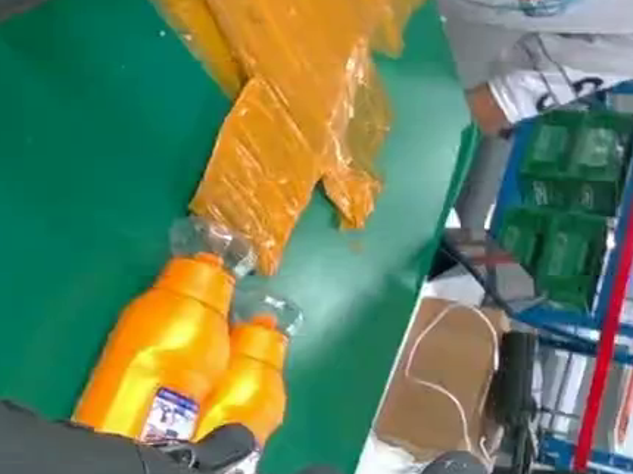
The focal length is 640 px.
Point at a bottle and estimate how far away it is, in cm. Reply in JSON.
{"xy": [156, 371], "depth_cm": 40.6}
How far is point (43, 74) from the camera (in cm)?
35.7
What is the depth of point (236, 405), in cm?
47.9
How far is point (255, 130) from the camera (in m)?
0.510
